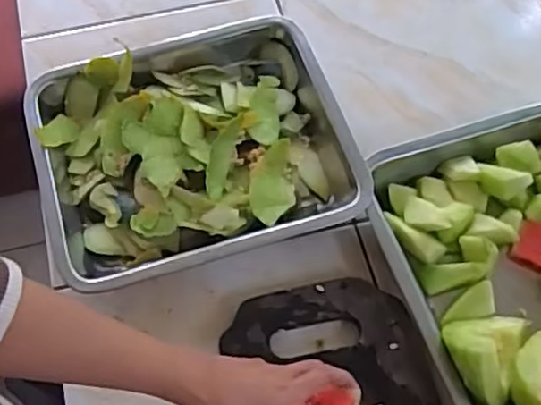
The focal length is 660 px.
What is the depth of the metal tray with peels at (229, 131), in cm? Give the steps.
Edge pixels: (39, 193), (341, 110)
Actual size ≈ 31.7 cm
Size in pixels = sqrt((341 - 39)^2 + (193 - 110)^2) = 313 px
Depth = focal length * actual size / size in pixels = 660 * 31.7 / 313 = 66.8 cm
